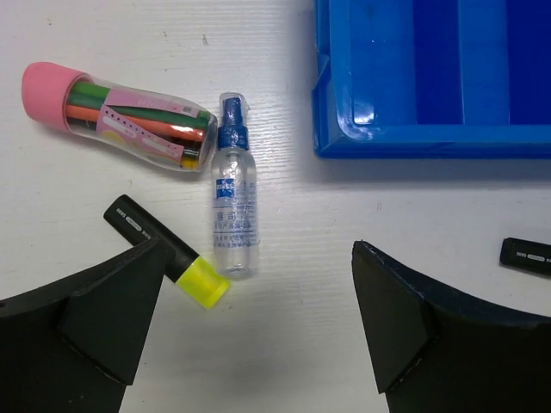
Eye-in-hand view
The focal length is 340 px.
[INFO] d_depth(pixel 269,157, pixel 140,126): 4.9 cm
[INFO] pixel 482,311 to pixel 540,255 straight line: 26.7 cm
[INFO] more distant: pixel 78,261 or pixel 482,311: Pixel 78,261
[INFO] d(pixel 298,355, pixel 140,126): 20.6 cm
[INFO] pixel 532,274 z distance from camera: 28.6 cm
